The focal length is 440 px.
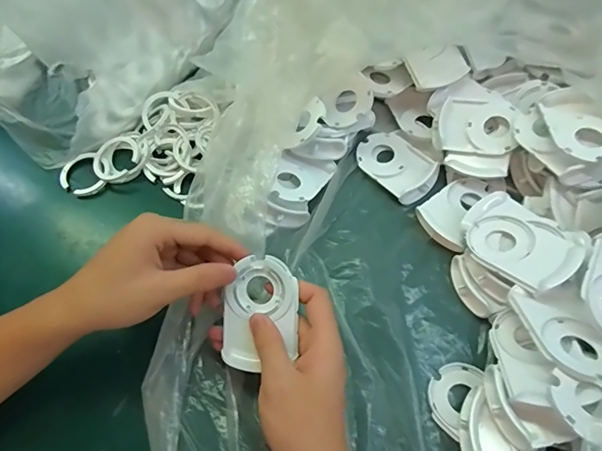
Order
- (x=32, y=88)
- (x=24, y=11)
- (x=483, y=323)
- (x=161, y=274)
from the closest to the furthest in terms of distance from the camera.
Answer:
(x=161, y=274), (x=483, y=323), (x=24, y=11), (x=32, y=88)

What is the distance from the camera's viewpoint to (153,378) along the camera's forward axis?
0.33m

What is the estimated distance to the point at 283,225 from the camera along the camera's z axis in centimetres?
42.1

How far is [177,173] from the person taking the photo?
1.454 feet

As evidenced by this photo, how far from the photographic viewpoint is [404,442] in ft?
1.11

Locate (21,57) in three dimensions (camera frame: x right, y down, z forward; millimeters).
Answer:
(-319, -192, 488)

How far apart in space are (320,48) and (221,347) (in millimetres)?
319

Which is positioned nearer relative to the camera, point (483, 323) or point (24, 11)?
point (483, 323)

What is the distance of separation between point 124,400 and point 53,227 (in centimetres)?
18.9

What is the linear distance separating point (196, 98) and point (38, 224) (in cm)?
20.8

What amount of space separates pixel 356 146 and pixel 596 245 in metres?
0.23

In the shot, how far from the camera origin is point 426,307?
393mm

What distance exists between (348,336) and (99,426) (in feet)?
0.67

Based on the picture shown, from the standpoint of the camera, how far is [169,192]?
0.44 m

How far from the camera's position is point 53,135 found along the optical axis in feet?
1.50

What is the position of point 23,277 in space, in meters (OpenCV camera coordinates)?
(-0.255, 0.047, 0.392)

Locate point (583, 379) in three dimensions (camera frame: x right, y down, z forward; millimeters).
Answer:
(187, 102, 301)

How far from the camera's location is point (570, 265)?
1.138ft

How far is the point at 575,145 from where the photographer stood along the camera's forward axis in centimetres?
39.0

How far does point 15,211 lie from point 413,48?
0.43 meters

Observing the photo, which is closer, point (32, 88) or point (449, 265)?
point (449, 265)

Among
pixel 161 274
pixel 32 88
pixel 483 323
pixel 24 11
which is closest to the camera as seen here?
pixel 161 274

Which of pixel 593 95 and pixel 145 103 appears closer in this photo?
pixel 593 95
